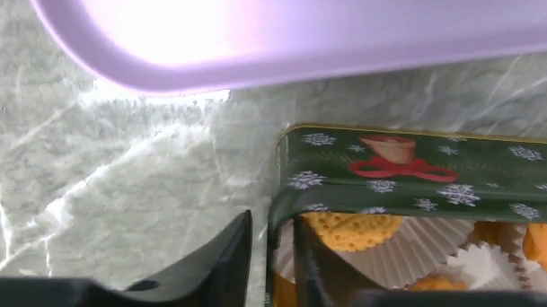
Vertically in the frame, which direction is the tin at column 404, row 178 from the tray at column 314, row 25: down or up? Down.
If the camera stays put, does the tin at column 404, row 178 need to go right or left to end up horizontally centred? Left.
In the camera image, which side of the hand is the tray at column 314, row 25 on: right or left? Right.
